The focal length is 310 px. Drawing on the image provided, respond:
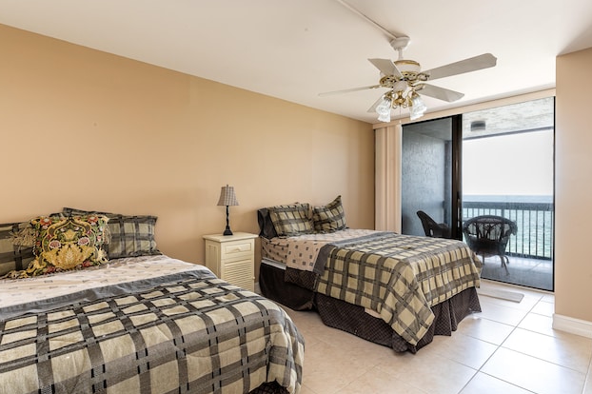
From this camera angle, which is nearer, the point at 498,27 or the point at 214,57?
the point at 498,27

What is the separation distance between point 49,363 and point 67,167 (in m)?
1.98

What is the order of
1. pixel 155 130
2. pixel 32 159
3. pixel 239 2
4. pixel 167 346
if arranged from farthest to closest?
pixel 155 130 > pixel 32 159 > pixel 239 2 > pixel 167 346

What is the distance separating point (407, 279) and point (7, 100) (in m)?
3.31

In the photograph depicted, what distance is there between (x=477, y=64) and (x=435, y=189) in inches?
121

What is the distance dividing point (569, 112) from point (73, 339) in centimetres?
387

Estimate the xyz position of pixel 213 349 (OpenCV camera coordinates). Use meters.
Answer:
(-0.37, 0.68, 1.39)

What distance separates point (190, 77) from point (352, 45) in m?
1.72

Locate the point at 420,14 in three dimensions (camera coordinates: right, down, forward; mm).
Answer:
(853, -1250, 2108)

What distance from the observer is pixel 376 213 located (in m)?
5.44

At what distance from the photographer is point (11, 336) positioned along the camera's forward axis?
48.1 inches

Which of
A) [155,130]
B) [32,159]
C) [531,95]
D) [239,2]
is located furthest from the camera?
[531,95]

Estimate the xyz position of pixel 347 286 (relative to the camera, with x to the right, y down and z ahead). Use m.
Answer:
(0.46, 0.80, 2.75)

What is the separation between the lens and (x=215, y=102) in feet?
11.3

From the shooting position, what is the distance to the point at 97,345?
1.19 m

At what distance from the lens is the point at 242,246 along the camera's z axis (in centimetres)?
326

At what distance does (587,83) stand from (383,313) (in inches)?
104

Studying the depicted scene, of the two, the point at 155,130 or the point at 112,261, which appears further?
the point at 155,130

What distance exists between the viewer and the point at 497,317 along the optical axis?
10.1ft

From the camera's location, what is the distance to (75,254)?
2.16 meters

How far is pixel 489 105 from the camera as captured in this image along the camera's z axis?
4039mm

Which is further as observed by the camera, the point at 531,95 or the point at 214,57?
the point at 531,95

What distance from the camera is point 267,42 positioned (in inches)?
99.5
